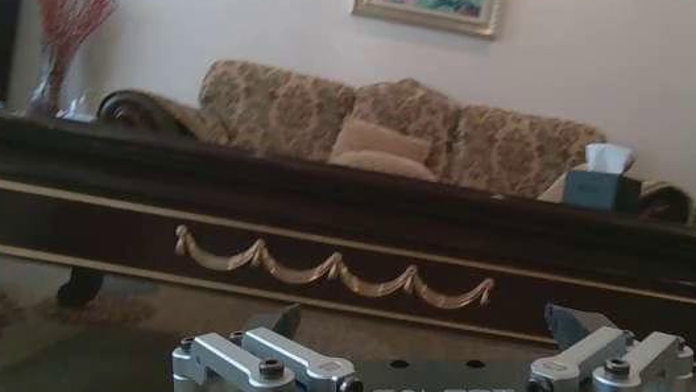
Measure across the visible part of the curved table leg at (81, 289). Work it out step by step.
Actual size: about 8.3 cm
Endpoints: (67, 282), (95, 296)
Size in the image = sqrt((95 - 67)^2 + (296 - 282)^2) = 31 px
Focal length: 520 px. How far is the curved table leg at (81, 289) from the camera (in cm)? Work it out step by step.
Depth = focal length * actual size / size in the image = 520 * 8.3 / 31 = 139.2 cm
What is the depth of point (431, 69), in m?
2.86
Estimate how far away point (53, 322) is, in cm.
129.5
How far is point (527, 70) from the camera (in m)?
2.87
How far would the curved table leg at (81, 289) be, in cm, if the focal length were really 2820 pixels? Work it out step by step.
Depth = focal length * actual size / size in the image = 2820 * 8.3 / 31 = 755.0 cm
